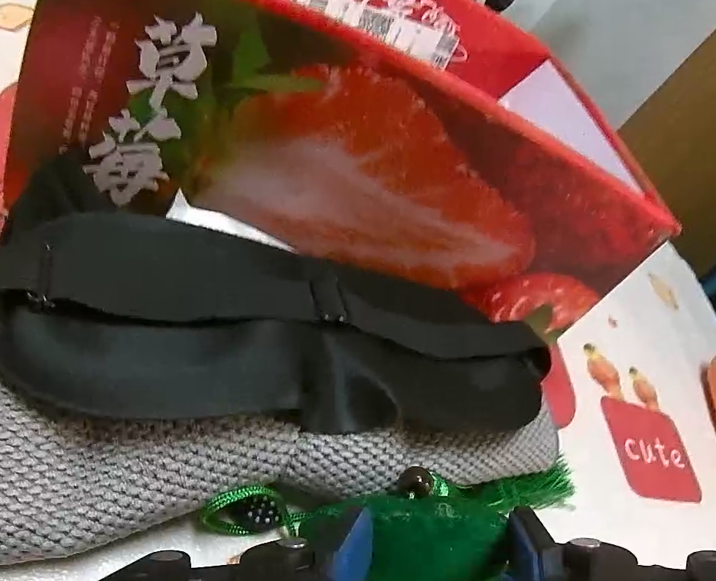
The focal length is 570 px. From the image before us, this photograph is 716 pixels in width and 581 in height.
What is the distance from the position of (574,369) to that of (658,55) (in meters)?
0.674

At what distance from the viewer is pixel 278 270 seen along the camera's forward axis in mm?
211

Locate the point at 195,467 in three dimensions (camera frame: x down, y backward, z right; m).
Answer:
(0.050, -0.158, -0.049)

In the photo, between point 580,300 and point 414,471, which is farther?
point 580,300

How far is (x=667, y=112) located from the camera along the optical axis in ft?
2.288

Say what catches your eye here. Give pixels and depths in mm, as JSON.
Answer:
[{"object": "folded grey knitted cloth", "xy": [26, 471], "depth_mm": 136}, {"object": "black eye mask", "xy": [218, 372], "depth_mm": 169}, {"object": "red strawberry box", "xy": [370, 187], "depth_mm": 233}]

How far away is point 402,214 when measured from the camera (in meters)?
0.244

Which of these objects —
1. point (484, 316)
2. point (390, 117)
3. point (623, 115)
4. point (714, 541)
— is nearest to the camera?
point (390, 117)

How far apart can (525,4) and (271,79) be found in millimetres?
1177

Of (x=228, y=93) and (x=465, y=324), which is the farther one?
(x=465, y=324)

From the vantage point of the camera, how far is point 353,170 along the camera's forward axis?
0.227 metres

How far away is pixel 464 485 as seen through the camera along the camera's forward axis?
220 mm

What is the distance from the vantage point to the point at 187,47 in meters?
0.184

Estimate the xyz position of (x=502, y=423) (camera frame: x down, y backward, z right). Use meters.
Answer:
(0.054, -0.225, 0.059)

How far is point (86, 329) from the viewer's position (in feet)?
0.522

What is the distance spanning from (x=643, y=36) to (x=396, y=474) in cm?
92.0

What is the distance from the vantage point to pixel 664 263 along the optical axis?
2.039 feet

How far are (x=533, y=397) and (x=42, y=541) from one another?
0.206 m
